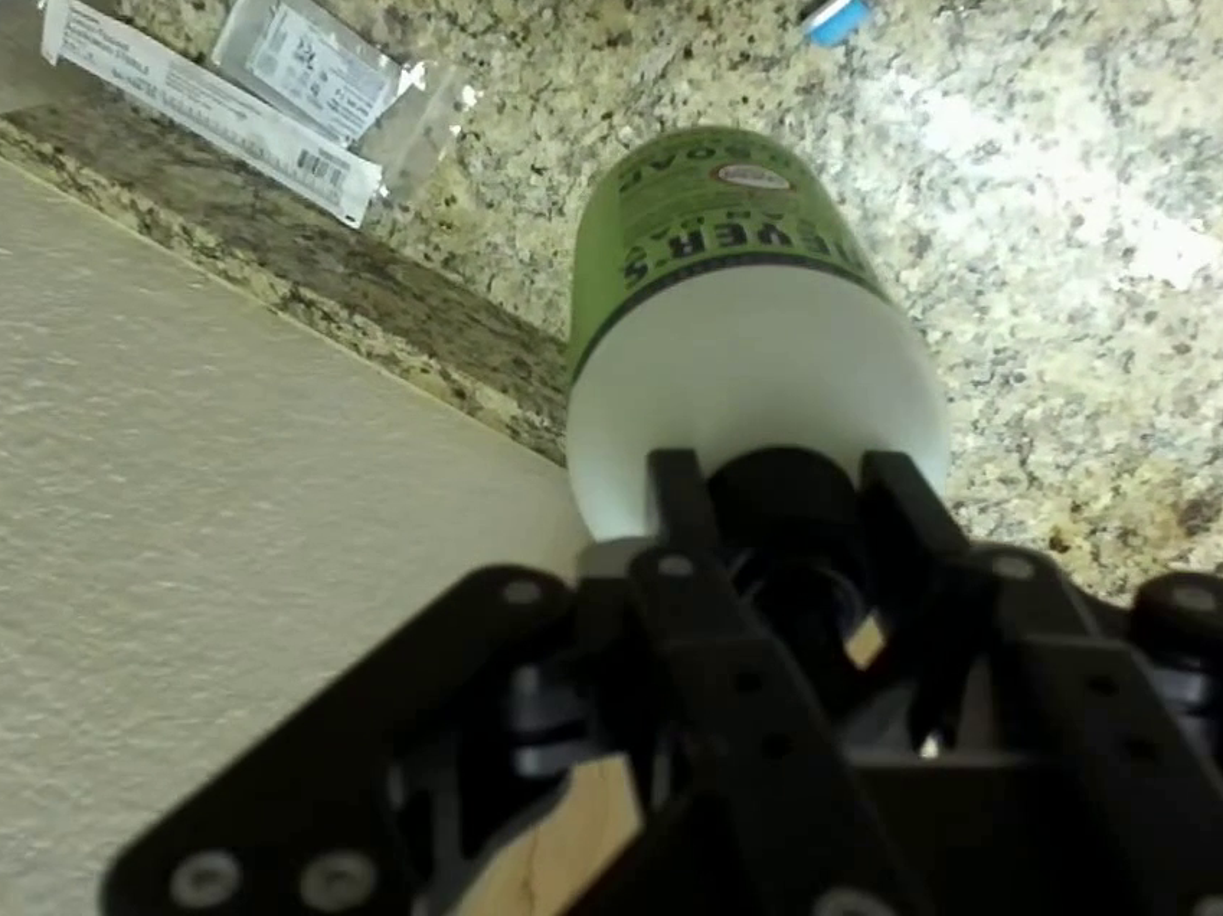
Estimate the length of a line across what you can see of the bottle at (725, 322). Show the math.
True span ≈ 5.8 cm
Opposite edges: (569, 348), (886, 297)
Apparent span = √((886 - 569)² + (348 - 297)²) = 321 px
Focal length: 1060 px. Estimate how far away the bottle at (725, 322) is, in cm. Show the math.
Distance = focal length · true span / apparent span = 1060 · 5.8 / 321 = 19.2 cm
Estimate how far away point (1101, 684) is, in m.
0.097
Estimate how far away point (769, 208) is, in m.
0.206
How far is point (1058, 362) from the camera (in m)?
0.474
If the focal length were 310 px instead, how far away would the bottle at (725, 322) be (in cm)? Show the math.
Distance = focal length · true span / apparent span = 310 · 5.8 / 321 = 5.6 cm
